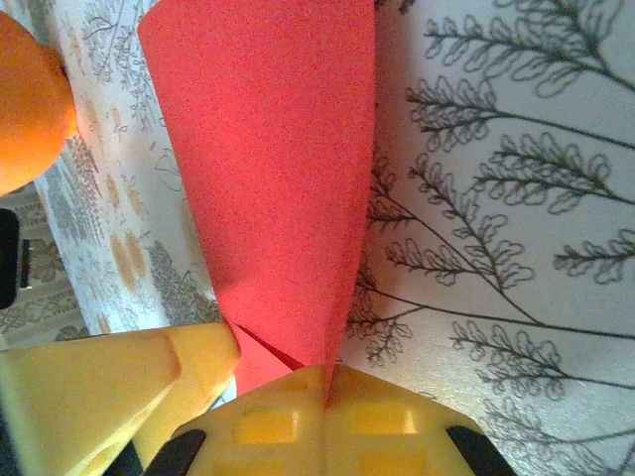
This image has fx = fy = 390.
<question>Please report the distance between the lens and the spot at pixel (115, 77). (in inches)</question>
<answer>6.7</answer>
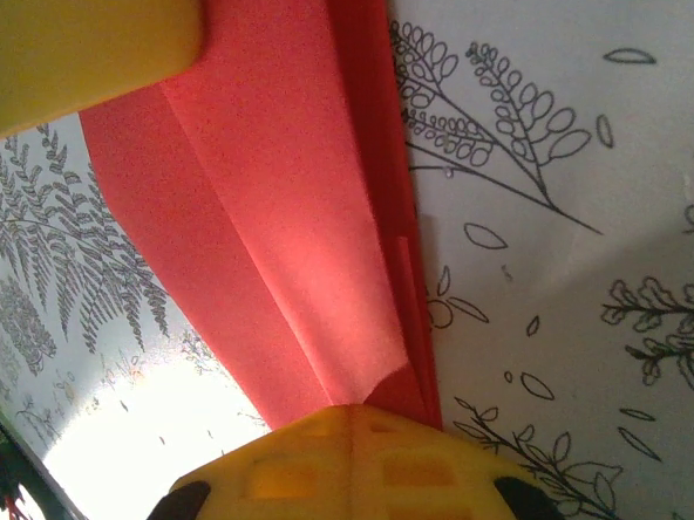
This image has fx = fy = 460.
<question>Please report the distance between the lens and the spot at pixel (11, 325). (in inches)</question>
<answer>9.3</answer>
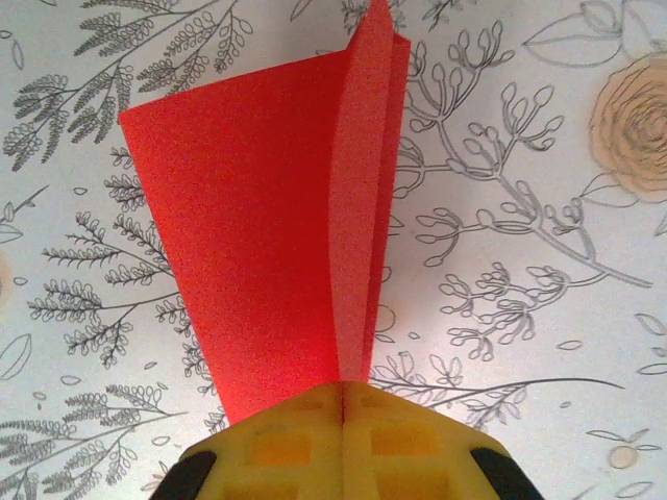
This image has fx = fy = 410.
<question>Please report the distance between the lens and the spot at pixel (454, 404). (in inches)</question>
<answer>5.1</answer>
